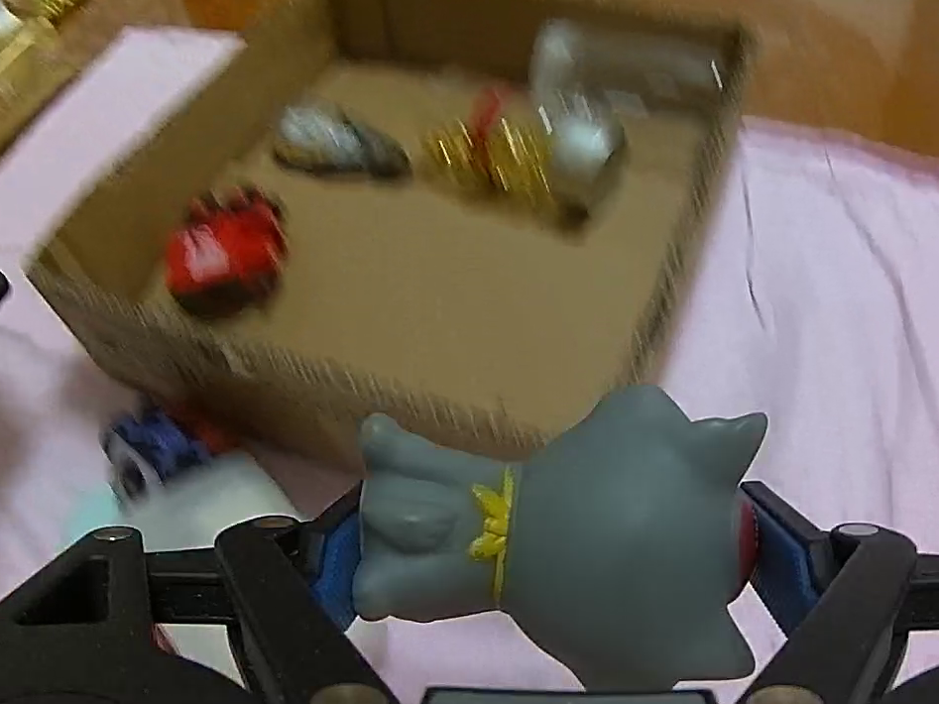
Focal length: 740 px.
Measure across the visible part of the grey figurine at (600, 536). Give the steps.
Real span ≈ 6.2 cm
Edges: (359, 526), (743, 543)
Span in the image = sqrt((743 - 359)^2 + (543 - 526)^2) = 384 px
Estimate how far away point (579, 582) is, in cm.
10.6
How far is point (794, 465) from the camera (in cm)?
27.4
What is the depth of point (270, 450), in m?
0.282
